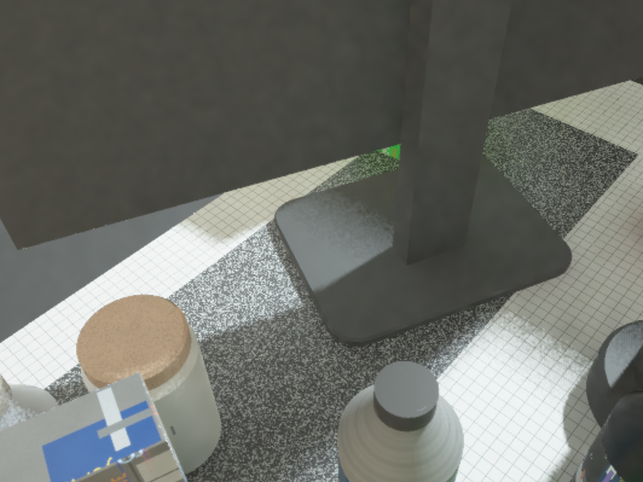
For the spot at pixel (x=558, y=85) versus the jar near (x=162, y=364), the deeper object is the spot at pixel (x=558, y=85).
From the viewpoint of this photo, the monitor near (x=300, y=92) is 16 inches away.
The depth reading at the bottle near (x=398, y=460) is 12 inches.
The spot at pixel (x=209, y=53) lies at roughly 15 inches from the camera.
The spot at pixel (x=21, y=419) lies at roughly 13 inches from the camera.
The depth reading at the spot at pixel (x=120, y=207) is 16 inches.
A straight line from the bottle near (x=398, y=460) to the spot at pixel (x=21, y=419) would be 7 inches long.
